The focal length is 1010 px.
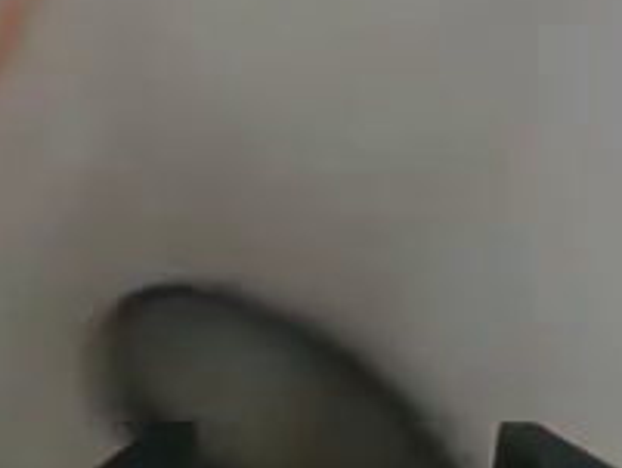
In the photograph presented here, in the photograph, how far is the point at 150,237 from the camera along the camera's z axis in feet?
0.44

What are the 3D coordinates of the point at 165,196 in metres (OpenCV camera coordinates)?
(-0.019, -0.005, 0.133)

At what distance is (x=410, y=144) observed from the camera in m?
0.14

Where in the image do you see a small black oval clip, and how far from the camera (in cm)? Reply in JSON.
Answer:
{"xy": [289, 438], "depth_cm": 13.7}

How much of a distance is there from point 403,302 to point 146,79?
0.05 m

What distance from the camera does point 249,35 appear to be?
13.4cm

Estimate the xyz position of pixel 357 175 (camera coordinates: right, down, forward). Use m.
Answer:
(0.006, -0.008, 0.137)

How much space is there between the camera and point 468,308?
14.0 centimetres

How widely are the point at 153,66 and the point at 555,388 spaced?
0.234 ft

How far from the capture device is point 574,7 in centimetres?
14.2

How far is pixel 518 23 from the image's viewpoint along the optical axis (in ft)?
0.46

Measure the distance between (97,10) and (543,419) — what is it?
8.3 centimetres

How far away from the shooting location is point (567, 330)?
143 millimetres

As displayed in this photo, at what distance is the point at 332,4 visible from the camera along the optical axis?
0.14 meters

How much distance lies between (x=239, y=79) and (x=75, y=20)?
23mm
